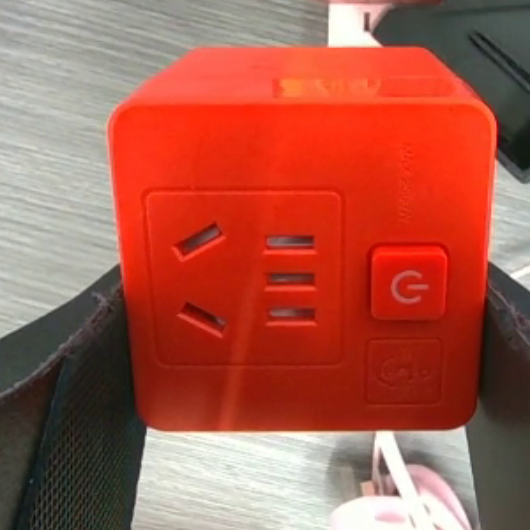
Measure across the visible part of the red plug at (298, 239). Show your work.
True size ≈ 5.7 cm
Edges: (119, 239), (488, 239)
Size in the image = 488 − 119 = 369 px
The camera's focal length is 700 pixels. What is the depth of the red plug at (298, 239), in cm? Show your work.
Depth = focal length × true size ÷ size in the image = 700 × 5.7 ÷ 369 = 10.8 cm
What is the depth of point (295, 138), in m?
0.10
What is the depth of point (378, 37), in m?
0.25
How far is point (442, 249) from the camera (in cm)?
10.7
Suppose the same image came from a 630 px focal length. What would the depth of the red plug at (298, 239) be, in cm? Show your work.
Depth = focal length × true size ÷ size in the image = 630 × 5.7 ÷ 369 = 9.7 cm
